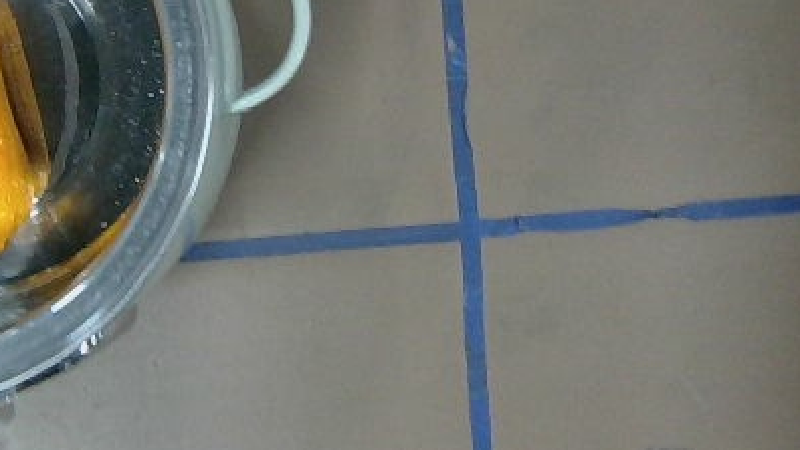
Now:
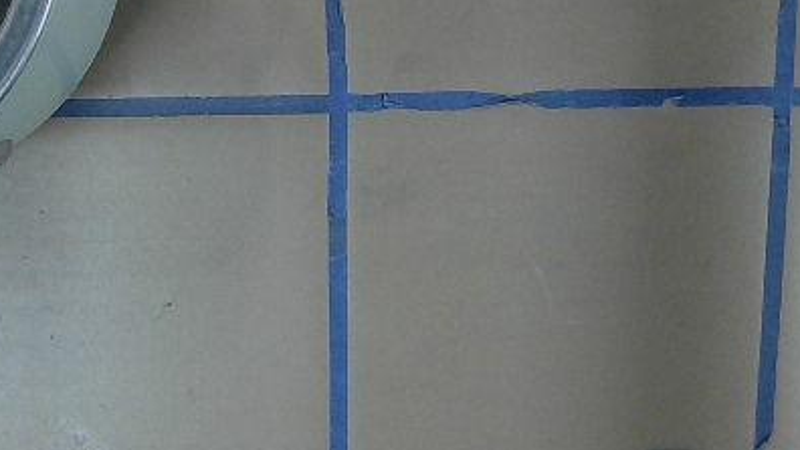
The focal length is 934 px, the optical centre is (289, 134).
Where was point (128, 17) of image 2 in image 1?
[240, 152]
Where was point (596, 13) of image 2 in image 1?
[739, 118]
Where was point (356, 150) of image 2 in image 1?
[491, 279]
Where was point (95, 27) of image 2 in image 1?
[222, 176]
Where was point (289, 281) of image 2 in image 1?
[427, 424]
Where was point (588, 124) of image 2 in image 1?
[739, 236]
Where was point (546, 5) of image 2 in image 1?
[685, 113]
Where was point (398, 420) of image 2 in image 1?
out of view
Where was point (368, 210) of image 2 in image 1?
[508, 343]
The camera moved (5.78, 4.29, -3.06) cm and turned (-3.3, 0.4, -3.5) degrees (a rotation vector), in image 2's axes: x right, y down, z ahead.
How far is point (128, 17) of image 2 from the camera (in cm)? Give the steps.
Match in image 1: (240, 152)
Lens distortion: small
Without the rotation = (240, 152) rotated by (3.3, -0.4, 3.5) degrees = (234, 95)
Disparity in x = 234 − 128 = 106 px
Pixels from centre = 234 − 289 = -55 px
Depth = (focal length × move right − pixels from centre × move ahead) / disparity = (934 × 5.78 − (-55) × (-3.06)) / 106 = (5398.52 − 168.3) / 106 = 5230.22 / 106 = 49.3 cm
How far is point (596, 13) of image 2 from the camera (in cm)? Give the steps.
Match in image 1: (739, 118)
Lens distortion: small
Without the rotation = (739, 118) rotated by (3.3, -0.4, 3.5) degrees = (734, 92)
Disparity in x = 734 − 596 = 138 px
Pixels from centre = 734 − 289 = 445 px
Depth = (focal length × move right − pixels from centre × move ahead) / disparity = (934 × 5.78 − 445 × (-3.06)) / 138 = (5398.52 − (-1361.7)) / 138 = 6760.22 / 138 = 49.0 cm
